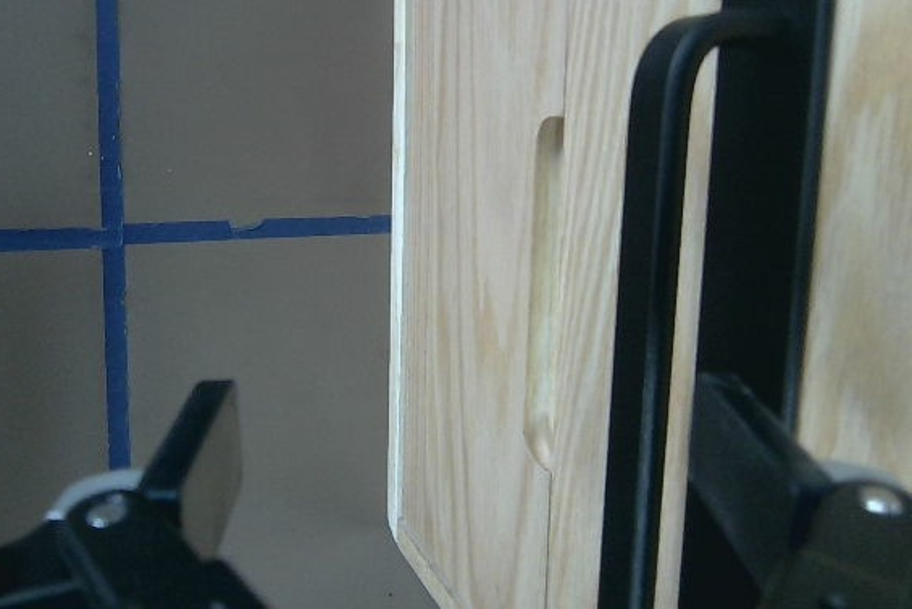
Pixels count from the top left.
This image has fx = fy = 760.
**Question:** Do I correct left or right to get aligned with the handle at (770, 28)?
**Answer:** Right.

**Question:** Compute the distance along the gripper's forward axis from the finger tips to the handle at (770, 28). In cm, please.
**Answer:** 2.1 cm.

